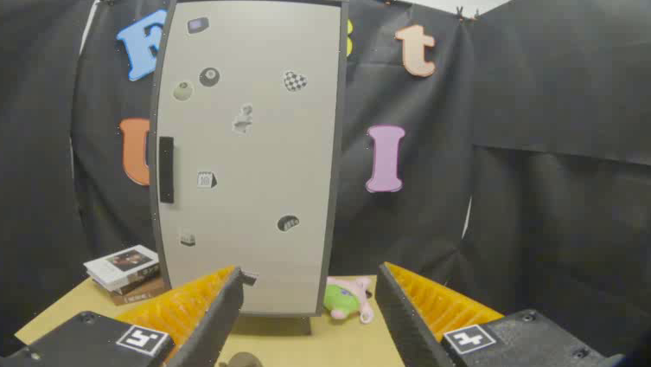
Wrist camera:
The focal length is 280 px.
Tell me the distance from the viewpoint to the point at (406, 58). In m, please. around 1.077 m
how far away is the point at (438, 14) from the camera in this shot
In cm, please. around 104.5 cm
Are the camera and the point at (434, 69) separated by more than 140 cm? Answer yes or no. no
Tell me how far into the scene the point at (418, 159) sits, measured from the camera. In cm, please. around 119.3 cm
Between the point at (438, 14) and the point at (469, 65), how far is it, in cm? around 34.2 cm
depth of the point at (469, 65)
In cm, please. around 105.9 cm
